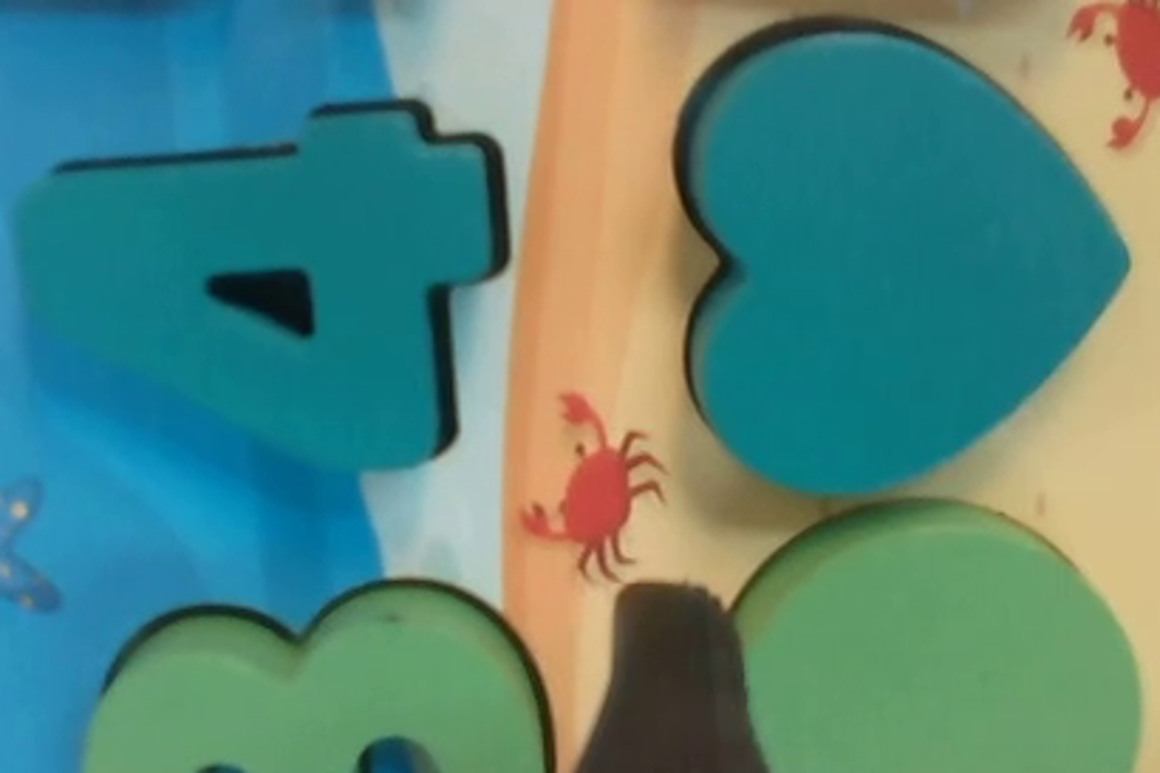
- What's the actual width across the teal heart?
a) 11 centimeters
b) 6 centimeters
c) 20 centimeters
d) 4 centimeters
- d
